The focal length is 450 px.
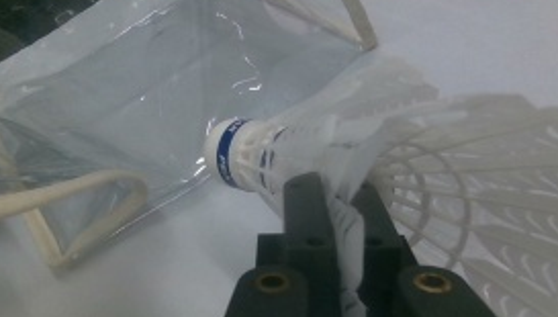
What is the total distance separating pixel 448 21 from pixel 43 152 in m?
0.297

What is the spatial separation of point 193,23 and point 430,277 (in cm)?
35.3

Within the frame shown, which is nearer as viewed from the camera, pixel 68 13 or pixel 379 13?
pixel 379 13

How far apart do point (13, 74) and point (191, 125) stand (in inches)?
8.93

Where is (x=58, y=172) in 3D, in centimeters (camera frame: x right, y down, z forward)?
(-15.0, 1.0, 30.2)

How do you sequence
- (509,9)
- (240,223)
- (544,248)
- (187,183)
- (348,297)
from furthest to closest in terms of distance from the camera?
1. (509,9)
2. (187,183)
3. (240,223)
4. (544,248)
5. (348,297)

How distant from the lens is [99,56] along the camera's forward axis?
15.41 inches

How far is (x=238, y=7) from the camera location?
0.381 m

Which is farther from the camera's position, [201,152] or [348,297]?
[201,152]

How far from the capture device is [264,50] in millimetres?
333

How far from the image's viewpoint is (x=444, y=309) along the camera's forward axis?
0.063 metres

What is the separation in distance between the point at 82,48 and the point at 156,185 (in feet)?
0.690

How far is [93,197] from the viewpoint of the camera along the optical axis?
0.277m

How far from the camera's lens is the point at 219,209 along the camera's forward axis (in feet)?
0.821

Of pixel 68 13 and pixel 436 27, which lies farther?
pixel 68 13

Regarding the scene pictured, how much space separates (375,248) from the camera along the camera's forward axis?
7.8cm

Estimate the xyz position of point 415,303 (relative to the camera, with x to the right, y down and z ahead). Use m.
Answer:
(0.020, 0.022, 0.064)

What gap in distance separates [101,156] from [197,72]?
0.093 meters

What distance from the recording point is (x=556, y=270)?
0.145 meters

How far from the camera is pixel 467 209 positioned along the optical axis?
6.14 inches

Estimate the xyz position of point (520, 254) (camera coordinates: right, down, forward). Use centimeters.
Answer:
(8.3, 3.3, 14.9)

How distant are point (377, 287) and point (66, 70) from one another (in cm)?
38.8

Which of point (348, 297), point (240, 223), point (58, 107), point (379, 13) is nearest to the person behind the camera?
point (348, 297)
